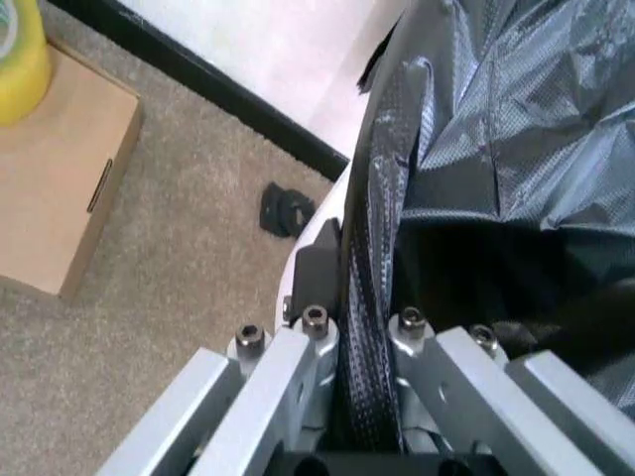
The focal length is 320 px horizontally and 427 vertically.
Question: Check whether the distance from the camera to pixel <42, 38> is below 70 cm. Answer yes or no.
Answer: yes

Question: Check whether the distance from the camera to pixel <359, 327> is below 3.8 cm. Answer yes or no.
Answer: no

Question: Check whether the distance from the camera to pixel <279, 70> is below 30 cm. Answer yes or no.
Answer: no

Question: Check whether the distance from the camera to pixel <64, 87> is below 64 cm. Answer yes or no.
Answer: yes

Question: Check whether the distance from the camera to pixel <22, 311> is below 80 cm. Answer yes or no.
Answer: yes

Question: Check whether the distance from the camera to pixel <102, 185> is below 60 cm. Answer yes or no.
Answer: yes

